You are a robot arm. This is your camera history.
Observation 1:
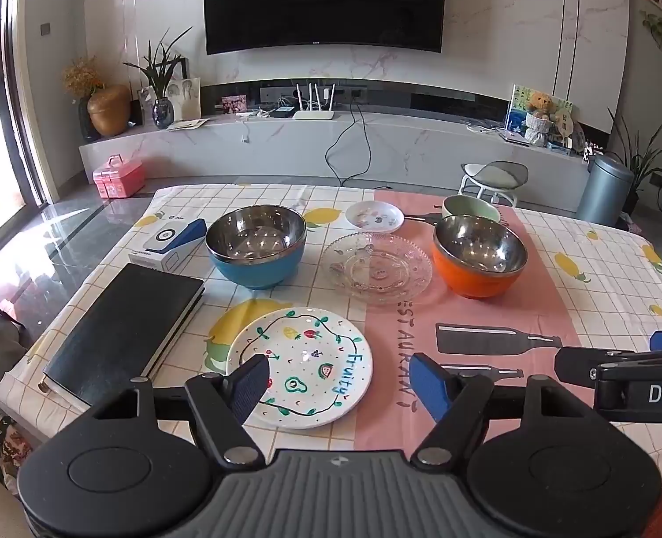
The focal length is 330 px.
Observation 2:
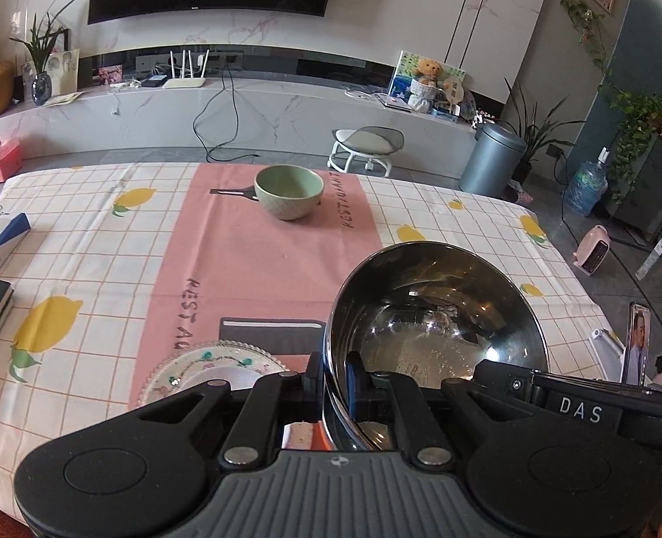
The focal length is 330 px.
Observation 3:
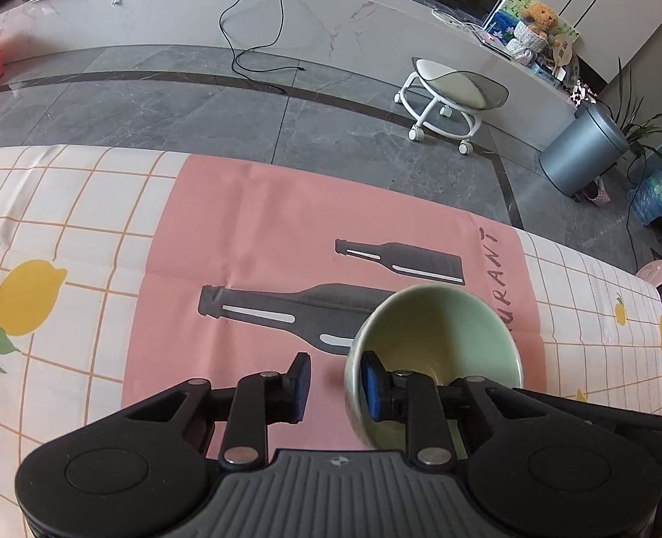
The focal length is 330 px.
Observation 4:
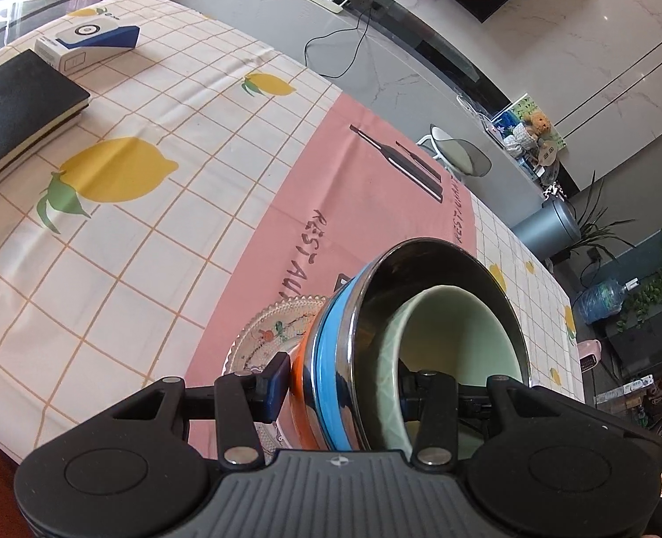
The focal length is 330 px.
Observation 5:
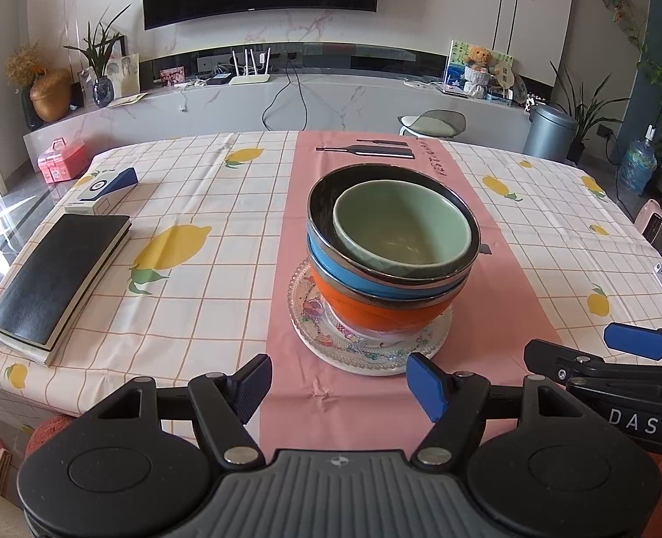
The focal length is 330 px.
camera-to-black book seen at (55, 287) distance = 269 millimetres
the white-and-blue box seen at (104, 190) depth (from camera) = 398 millimetres
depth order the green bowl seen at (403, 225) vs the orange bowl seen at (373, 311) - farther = the green bowl
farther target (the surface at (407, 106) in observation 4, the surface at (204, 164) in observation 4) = the surface at (407, 106) in observation 4
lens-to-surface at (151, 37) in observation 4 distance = 306 millimetres
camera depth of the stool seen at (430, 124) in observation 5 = 1226 millimetres
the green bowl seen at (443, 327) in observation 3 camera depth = 164 millimetres
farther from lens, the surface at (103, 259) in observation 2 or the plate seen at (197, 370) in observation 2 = the surface at (103, 259) in observation 2
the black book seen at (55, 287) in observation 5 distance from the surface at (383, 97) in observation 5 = 1514 millimetres
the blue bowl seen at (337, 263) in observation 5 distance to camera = 196 millimetres
